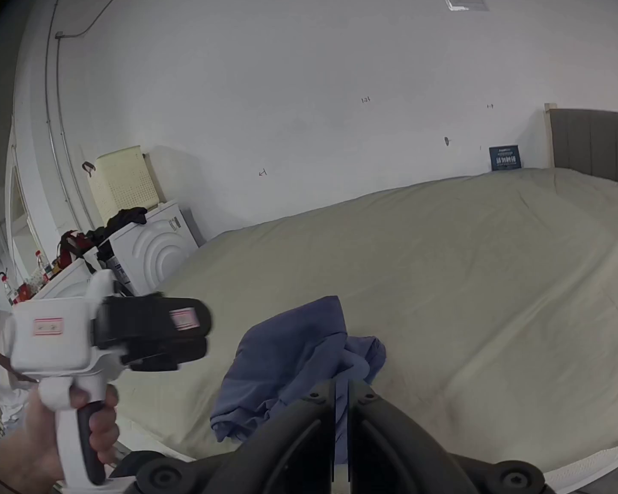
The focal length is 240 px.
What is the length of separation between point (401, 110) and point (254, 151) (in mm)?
796

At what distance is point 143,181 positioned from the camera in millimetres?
1404

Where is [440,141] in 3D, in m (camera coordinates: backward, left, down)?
(-1.010, -0.620, -0.540)

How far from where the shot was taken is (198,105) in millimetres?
1247

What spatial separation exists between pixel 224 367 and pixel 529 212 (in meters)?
0.806

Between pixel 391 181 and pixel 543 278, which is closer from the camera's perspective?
pixel 543 278

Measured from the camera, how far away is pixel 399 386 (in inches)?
9.53

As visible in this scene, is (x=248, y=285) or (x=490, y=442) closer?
(x=490, y=442)

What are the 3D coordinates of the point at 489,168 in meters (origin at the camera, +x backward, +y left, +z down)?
(-0.978, -0.898, -0.436)

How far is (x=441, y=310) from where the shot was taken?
32.3cm

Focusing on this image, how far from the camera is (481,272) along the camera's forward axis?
0.359m

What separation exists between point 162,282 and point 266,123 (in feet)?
3.140

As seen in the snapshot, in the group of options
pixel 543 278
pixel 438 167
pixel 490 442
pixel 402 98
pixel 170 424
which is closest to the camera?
pixel 490 442

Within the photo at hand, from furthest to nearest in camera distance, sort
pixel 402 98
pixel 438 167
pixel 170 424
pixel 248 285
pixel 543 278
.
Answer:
pixel 438 167, pixel 402 98, pixel 248 285, pixel 170 424, pixel 543 278

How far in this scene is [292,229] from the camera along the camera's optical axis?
0.986 metres

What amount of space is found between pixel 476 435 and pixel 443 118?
1246 mm

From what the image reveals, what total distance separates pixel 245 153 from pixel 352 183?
63.2cm

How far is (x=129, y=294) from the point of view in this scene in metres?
1.047

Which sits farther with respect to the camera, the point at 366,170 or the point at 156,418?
the point at 366,170

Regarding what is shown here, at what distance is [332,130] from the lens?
1142 mm

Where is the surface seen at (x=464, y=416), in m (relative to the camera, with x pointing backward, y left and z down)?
(-0.173, -0.157, 0.174)

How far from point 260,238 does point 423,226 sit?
0.674 meters

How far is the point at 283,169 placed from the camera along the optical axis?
129.7 centimetres
